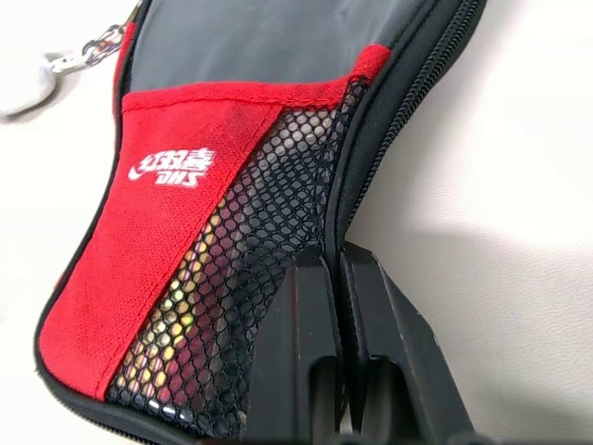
What's the z-distance of pixel (198,84) from the camera, in centimeters? A rough figure will do. -> 14
Looking at this photo, what's the depth of pixel (218,277), in centimeters? A rough figure will do. -> 11
Estimate the real-world distance between pixel (198,84) and pixel (419,69). Use centimeters. A rough figure will do. -> 9
Okay, pixel (153,179) versus pixel (572,369): which one's closer to the camera? -> pixel (572,369)
